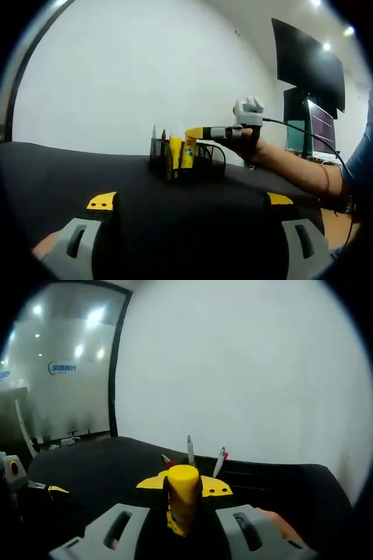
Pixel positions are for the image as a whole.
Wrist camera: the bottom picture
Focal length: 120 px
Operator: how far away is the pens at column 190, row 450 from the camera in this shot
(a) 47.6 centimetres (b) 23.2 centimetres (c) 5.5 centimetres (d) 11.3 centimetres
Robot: (b) 23.2 centimetres
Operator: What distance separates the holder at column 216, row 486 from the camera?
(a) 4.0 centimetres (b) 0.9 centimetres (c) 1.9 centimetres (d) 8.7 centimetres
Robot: (d) 8.7 centimetres
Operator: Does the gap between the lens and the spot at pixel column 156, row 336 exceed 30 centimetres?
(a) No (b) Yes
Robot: (b) Yes
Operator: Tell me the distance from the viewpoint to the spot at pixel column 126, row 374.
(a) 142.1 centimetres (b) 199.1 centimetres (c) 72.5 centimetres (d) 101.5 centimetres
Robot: (c) 72.5 centimetres
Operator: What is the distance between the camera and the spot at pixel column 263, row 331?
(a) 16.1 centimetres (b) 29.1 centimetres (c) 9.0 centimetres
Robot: (b) 29.1 centimetres
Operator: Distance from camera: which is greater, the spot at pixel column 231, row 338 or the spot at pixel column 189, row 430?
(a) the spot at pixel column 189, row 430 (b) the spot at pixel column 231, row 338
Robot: (a) the spot at pixel column 189, row 430
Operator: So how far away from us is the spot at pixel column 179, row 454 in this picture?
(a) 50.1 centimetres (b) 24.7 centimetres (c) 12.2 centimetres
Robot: (a) 50.1 centimetres
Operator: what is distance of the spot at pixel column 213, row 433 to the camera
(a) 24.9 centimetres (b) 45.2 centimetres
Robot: (b) 45.2 centimetres
